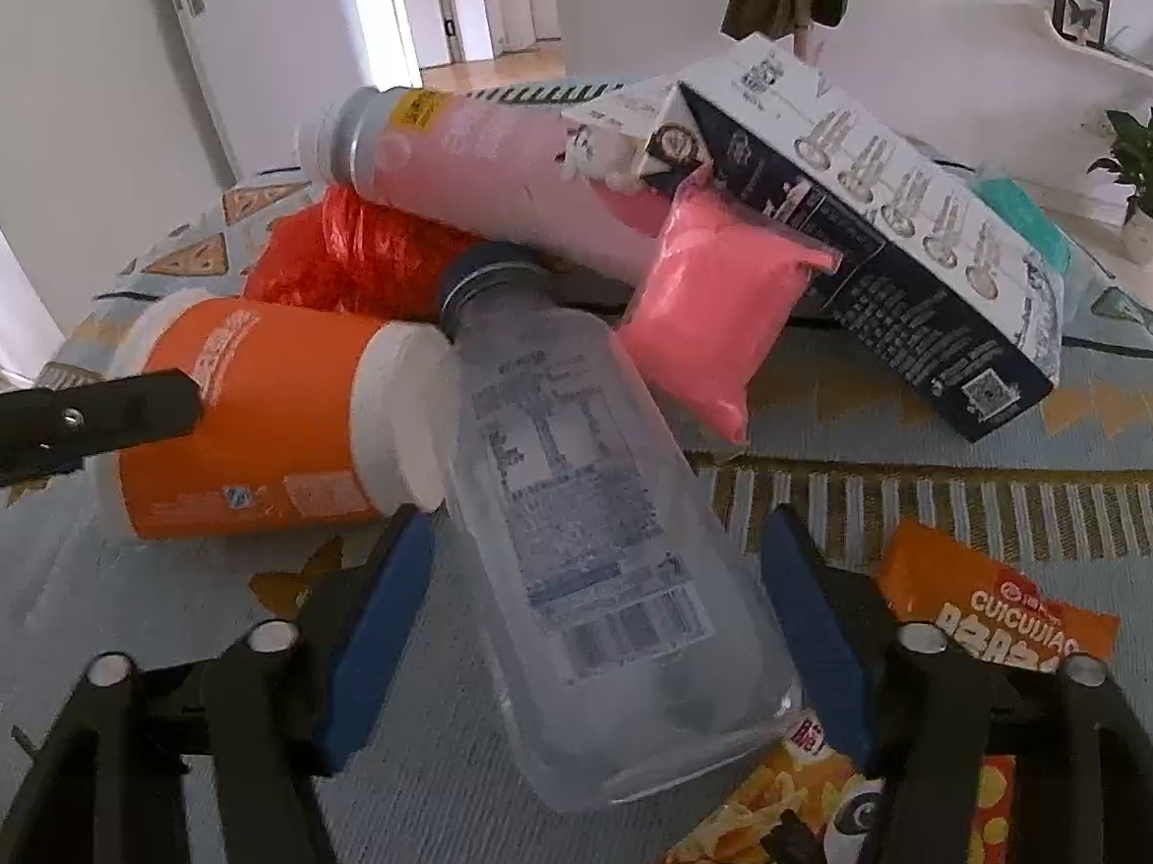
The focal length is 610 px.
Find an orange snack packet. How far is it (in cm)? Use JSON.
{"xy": [939, 580], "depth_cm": 12.7}
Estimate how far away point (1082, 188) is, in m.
1.420
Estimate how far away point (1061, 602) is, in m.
0.118
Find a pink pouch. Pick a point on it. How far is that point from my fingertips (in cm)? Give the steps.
Where the fingertips would meet: at (606, 536), depth ≈ 12.9 cm
Pink pouch: at (720, 292), depth ≈ 14.3 cm
Ahead = object depth − fingertip depth = 14.3 − 12.9 = 1.4 cm
Right of the fingertips ≈ 2.7 cm
Down from the fingertips ≈ -5.5 cm
Total distance = √(ahead² + right² + down²) = √(1.4² + 2.7² + (-5.5)²) = 6.3 cm
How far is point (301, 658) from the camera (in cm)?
6.4
